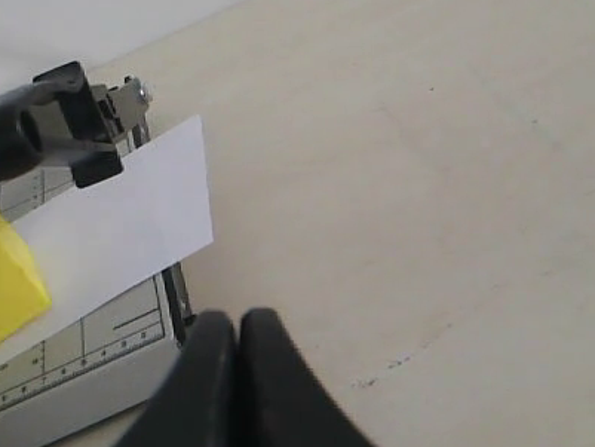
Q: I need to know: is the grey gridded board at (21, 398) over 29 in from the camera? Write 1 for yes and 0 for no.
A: 0
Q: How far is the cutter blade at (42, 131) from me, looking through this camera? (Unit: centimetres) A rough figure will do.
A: Depth: 20 cm.
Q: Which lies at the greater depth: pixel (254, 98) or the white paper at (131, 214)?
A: Pixel (254, 98).
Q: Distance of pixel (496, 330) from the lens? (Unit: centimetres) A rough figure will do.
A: 32 cm from the camera.
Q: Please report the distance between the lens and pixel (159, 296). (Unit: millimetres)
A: It's about 345 mm away.
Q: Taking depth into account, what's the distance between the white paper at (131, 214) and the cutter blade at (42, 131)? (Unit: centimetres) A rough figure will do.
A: Best guess: 20 cm.
